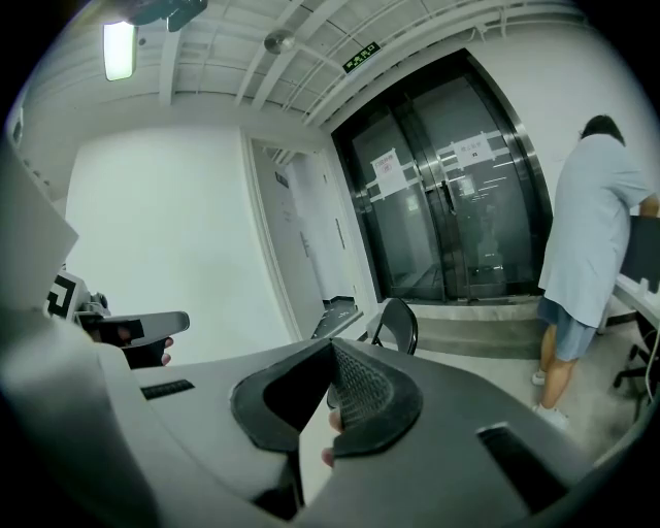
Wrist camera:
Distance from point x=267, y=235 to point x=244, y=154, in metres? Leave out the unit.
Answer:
0.708
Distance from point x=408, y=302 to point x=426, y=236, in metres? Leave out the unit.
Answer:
0.758
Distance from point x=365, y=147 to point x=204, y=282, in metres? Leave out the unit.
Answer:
2.089
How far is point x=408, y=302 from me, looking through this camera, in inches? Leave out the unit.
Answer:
65.1
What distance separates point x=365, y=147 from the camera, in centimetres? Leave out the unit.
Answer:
163.9
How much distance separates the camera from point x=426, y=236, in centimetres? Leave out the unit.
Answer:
143.5
